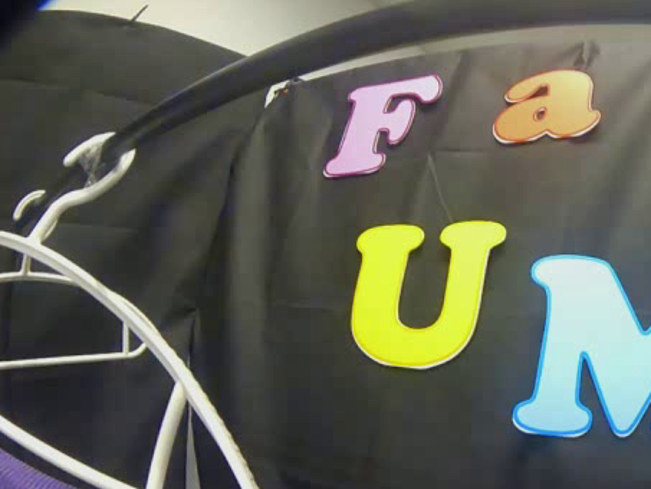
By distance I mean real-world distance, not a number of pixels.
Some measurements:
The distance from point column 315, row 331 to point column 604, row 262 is 58.5 cm.
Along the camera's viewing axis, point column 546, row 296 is 66.2 cm out.
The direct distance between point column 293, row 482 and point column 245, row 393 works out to 26.6 cm.
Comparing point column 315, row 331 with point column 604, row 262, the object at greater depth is point column 315, row 331.
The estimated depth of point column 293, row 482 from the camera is 83.6 cm.
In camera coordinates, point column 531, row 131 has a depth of 86.0 cm.
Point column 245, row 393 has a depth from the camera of 102.6 cm.
